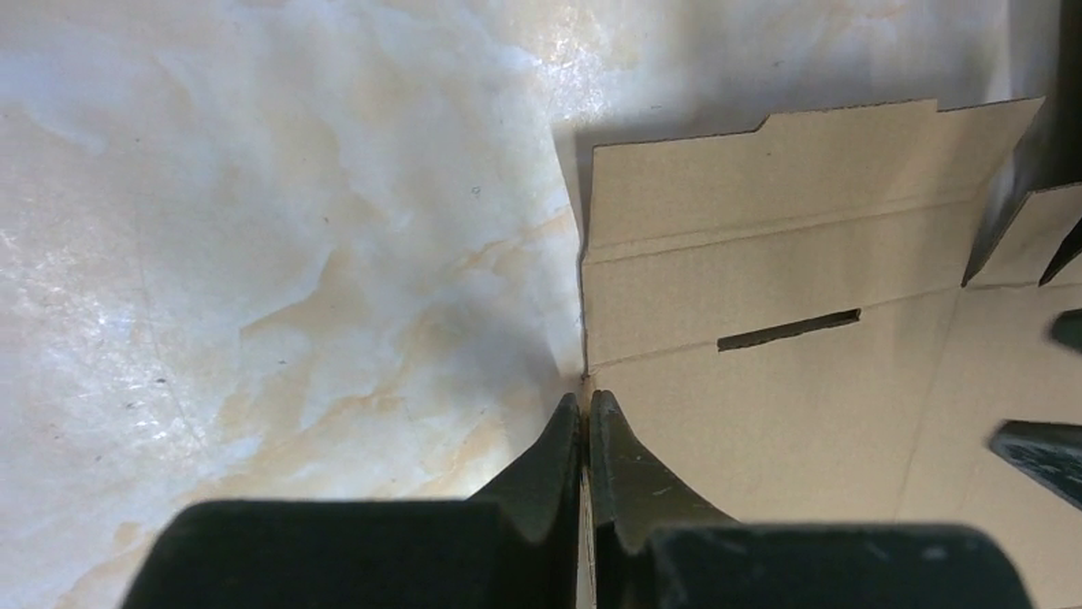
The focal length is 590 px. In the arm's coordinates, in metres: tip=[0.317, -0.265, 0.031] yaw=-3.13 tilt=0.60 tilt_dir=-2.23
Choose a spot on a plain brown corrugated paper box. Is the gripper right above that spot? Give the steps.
Plain brown corrugated paper box: pixel (803, 219)
Where the gripper would land: (566, 377)
Offset right in the image ≈ 0.069 m
Offset up in the image ≈ 0.038 m
Image right, in the arm's axes = (cos(yaw), sin(yaw)) = (cos(-3.13), sin(-3.13)) = (-1.000, -0.012)
Image up, in the arm's axes = (-sin(yaw), cos(yaw)) = (0.012, -1.000)
Move = offset right · image right + offset up · image up = 0.069 · (-1.000, -0.012) + 0.038 · (0.012, -1.000) = (-0.069, -0.039) m
Target = tip + move = (0.317, -0.265) + (-0.069, -0.039) = (0.248, -0.304) m
Distance to move = √((-0.069)² + (-0.039)²) = 0.079 m
Lined up (within 0.02 m)? 0.079 ≥ 0.02, so no
